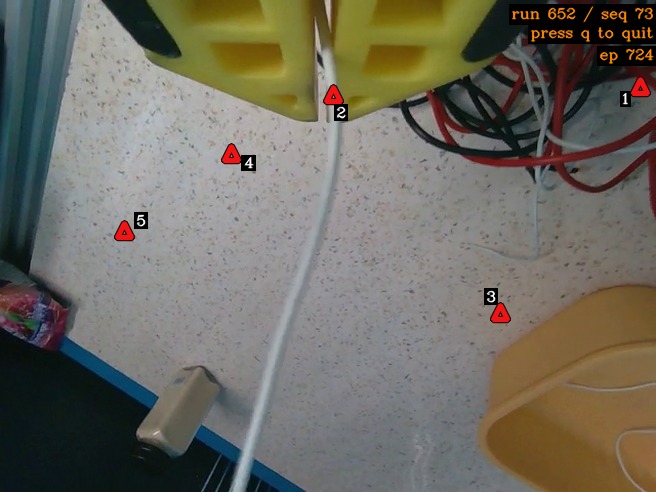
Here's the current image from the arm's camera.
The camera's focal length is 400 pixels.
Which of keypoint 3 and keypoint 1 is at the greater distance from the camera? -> Keypoint 3 is the farther one.
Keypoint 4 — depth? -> It's 27.5 centimetres away.
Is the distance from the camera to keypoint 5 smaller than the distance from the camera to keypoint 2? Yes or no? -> no
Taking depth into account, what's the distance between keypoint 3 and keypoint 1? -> Roughly 16.0 centimetres in a straight line.
